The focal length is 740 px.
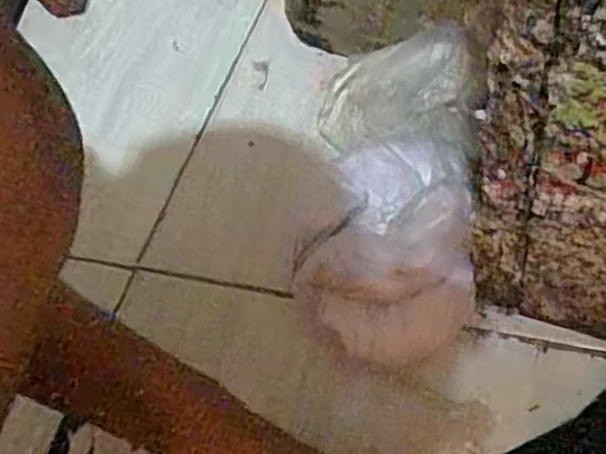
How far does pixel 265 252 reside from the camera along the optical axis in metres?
0.597

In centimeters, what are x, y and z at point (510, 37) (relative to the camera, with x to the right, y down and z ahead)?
(8.9, -8.2, 30.7)

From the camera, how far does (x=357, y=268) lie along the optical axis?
0.511 m

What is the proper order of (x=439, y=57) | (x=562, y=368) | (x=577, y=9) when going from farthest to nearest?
(x=439, y=57)
(x=562, y=368)
(x=577, y=9)

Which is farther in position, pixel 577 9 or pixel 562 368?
pixel 562 368

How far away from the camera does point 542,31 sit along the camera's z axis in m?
0.294

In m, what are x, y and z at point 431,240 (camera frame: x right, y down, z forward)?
(0.088, 0.009, 0.497)

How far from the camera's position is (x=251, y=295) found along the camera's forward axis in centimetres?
59.7

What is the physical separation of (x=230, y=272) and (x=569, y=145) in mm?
330

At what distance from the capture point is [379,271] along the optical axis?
0.506m

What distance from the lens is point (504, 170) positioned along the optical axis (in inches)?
15.22

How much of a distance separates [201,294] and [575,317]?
0.294 m

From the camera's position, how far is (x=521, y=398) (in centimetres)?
51.5

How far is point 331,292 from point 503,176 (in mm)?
167

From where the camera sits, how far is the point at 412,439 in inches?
19.69

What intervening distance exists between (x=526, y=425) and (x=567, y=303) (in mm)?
90

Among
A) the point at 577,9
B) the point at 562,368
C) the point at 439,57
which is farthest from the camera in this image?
the point at 439,57

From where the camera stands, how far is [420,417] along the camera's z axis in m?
0.506

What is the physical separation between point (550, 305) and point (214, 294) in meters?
0.265

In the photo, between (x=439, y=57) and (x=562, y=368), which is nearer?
(x=562, y=368)

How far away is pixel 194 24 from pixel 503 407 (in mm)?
581

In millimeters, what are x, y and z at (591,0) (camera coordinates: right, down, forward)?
(110, -87, 267)
